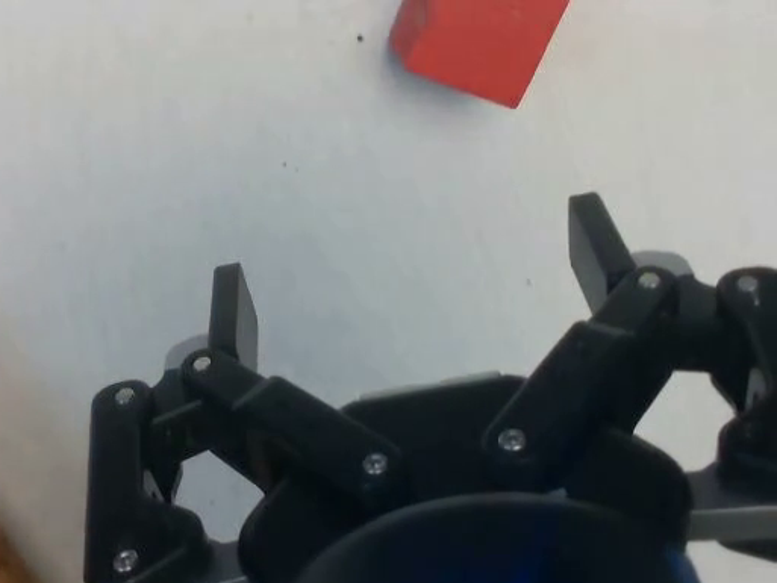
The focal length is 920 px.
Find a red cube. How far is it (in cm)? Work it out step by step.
Pixel: (476, 43)
Opposite edges: (393, 54), (542, 54)
Size in pixels = 542 − 393 = 149 px
Physical size ≈ 5.9 cm
Distance = focal length × physical size ÷ size in pixels = 920 × 5.9 ÷ 149 = 36.4 cm
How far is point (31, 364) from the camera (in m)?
0.469
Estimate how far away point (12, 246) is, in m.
0.435
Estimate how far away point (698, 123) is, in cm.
42.9
